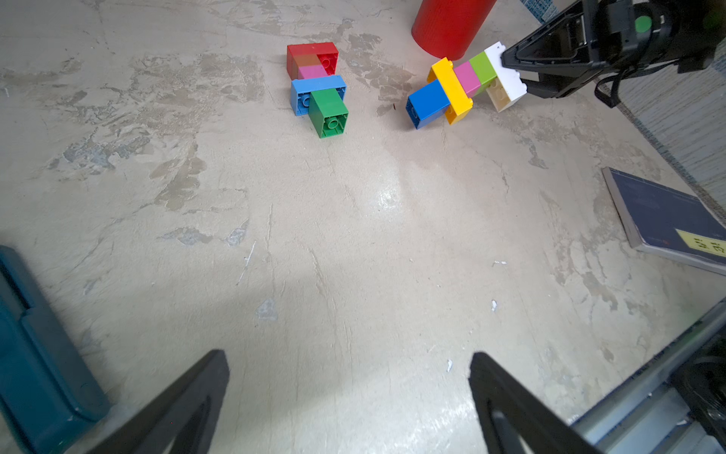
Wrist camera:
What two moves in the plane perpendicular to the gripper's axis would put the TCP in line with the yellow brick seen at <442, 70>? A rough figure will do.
Right by 4 in, then up by 4 in
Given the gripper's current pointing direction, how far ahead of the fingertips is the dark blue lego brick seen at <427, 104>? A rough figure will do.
10 in
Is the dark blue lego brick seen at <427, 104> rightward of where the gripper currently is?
Yes
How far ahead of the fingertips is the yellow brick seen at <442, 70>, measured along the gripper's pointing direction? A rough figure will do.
11 in
